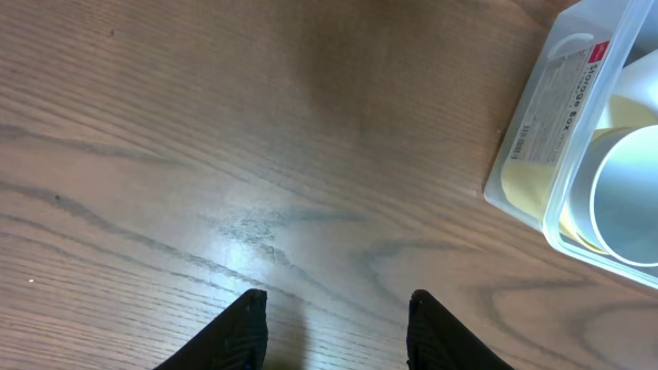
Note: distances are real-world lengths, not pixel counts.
The spot at (x=57, y=150) and the spot at (x=273, y=215) sit about 165 mm from each other.
In this image, the depth of the spot at (x=655, y=151) is roughly 209 mm.
The depth of the spot at (x=161, y=67) exceeds that of the spot at (x=638, y=158) by 42 mm.
